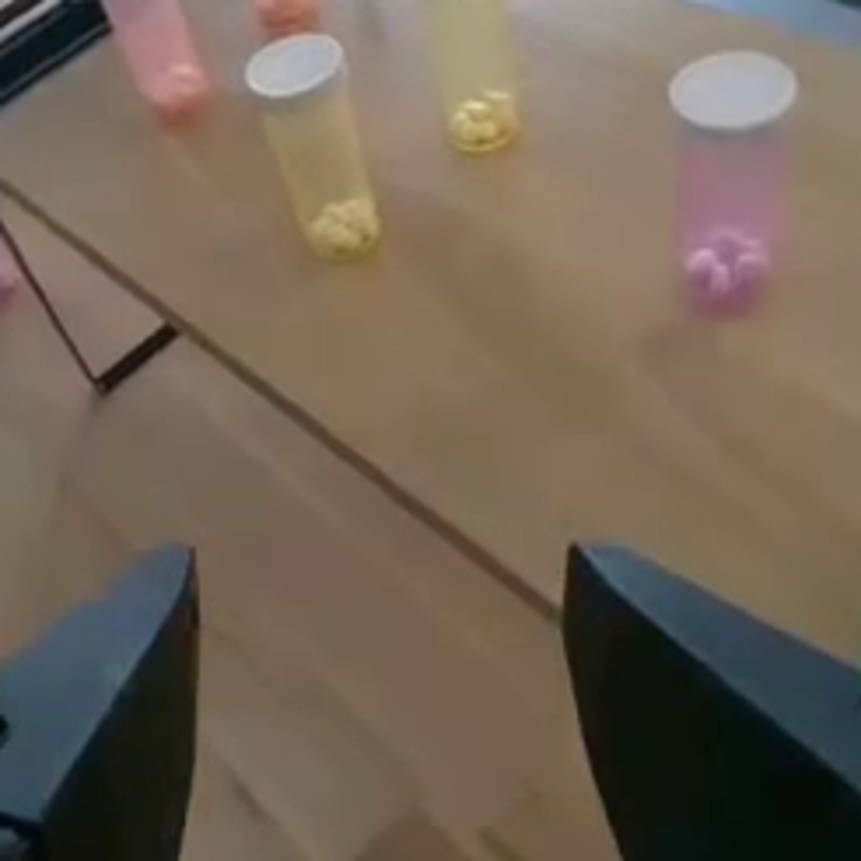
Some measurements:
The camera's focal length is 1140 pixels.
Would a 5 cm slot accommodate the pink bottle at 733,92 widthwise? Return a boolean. true
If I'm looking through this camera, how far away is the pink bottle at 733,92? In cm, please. approximately 24.7 cm
